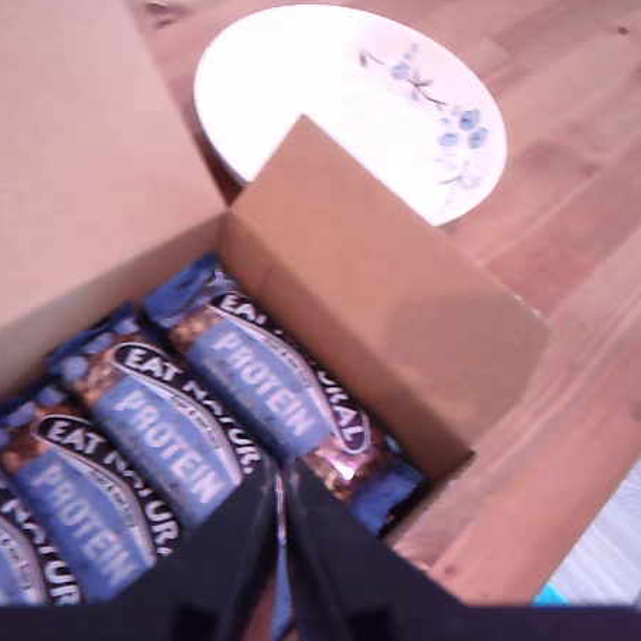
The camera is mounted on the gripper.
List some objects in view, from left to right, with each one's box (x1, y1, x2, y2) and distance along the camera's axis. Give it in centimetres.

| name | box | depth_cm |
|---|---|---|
| blue protein bar | [50, 305, 261, 529] | 25.3 |
| blue protein bar | [144, 254, 422, 527] | 26.4 |
| white floral plate | [194, 4, 507, 225] | 45.0 |

